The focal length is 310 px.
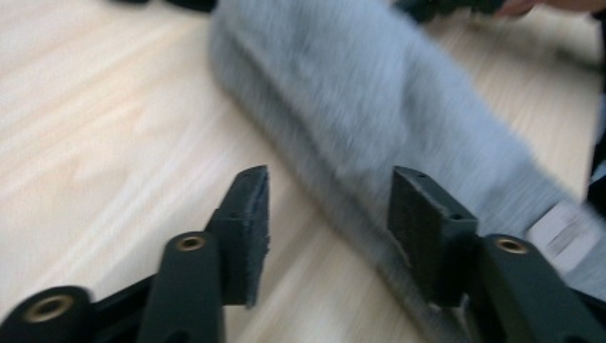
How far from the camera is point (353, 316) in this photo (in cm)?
15.1

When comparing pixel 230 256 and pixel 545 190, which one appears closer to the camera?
pixel 230 256

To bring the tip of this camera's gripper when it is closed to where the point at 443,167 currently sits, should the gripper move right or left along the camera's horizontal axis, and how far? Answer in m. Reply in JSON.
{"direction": "right", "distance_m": 0.047}

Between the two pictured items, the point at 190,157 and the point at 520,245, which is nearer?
the point at 520,245

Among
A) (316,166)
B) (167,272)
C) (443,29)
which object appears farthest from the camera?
(443,29)

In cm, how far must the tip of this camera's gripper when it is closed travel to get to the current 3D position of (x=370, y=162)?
3.3

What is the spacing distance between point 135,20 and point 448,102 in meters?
0.190

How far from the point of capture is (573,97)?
0.273 metres

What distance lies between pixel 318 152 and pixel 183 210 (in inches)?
2.87

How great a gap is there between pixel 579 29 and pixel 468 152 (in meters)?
0.332

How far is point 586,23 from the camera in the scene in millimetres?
334

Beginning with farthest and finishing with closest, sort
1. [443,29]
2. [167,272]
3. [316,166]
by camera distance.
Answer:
[443,29], [316,166], [167,272]

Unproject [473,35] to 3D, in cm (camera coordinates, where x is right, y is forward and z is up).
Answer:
(15.3, 27.6, 12.3)

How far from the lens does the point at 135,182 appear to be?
0.499 ft

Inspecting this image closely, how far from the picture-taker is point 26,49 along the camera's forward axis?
0.167 m

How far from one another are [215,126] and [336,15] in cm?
8.7

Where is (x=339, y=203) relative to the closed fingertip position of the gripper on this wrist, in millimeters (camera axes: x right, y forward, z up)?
(9, 47, -9)

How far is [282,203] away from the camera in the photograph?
16.6cm

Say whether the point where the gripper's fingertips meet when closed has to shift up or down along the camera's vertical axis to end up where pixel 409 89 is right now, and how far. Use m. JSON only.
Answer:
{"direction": "up", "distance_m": 0.045}

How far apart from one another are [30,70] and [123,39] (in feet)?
0.163

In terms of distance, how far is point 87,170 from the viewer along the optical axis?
149 mm

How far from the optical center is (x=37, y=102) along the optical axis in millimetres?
156

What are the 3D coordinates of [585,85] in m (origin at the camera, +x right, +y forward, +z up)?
(0.262, 0.286, 0.081)

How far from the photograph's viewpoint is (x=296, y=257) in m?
0.156

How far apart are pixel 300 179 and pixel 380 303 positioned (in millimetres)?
76

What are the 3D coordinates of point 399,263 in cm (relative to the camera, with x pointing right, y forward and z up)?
(4.7, 15.0, -4.5)
